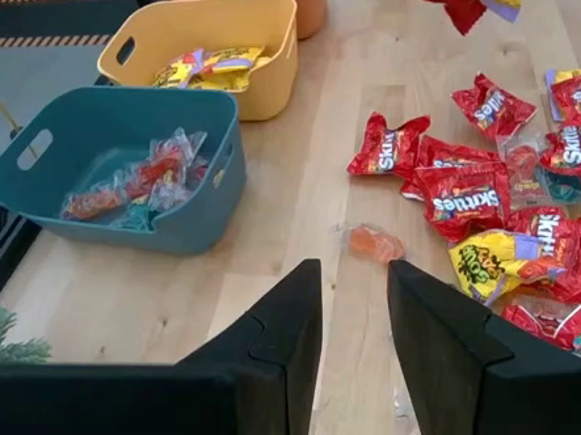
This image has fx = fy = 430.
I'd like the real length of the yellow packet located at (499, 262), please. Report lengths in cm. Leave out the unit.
6.3
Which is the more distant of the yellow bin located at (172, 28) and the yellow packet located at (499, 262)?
yellow bin
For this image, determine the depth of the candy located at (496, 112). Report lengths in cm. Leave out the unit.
40.1
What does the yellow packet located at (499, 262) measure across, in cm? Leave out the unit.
4.5
